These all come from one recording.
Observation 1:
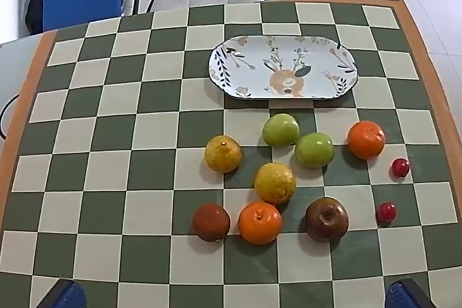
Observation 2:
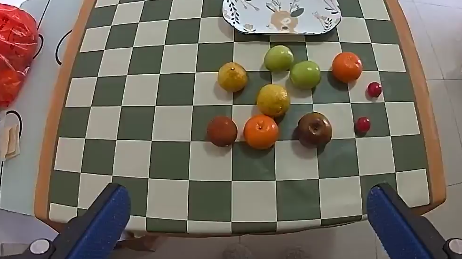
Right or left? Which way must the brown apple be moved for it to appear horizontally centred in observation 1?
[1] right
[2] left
2

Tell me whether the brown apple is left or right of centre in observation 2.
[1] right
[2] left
1

